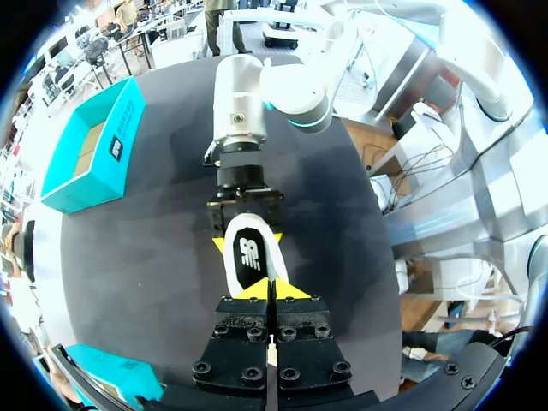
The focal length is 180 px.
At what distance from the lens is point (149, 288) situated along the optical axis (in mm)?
290

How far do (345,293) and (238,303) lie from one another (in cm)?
34.2

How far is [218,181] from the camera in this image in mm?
244

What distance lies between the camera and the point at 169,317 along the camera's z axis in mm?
279

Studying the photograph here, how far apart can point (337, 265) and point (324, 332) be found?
32.8 cm

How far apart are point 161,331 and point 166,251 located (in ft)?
0.599

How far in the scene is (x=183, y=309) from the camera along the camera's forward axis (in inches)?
11.46

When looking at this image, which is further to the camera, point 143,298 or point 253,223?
point 143,298

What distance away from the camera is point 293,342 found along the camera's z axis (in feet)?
0.200

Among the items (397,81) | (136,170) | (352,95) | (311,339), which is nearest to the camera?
(311,339)

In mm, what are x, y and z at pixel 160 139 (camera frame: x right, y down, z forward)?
(-308, -193, 401)

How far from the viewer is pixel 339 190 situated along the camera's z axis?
0.419 meters

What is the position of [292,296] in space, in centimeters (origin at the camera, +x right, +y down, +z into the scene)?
(1.1, 4.7, 9.0)

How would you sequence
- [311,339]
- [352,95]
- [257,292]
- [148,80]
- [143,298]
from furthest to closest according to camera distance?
[352,95] > [148,80] > [143,298] > [257,292] > [311,339]

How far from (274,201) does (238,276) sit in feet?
0.469

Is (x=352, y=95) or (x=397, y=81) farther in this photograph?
(x=352, y=95)

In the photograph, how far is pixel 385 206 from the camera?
3.051 feet

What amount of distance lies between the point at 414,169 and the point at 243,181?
1115 millimetres

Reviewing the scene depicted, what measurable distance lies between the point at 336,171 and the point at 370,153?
1.369 m

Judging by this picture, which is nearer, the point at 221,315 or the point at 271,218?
the point at 221,315

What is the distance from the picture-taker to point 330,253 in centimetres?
36.8

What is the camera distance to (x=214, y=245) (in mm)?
342

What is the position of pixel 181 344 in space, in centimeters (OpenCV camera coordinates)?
(-19.1, 28.1, 26.2)
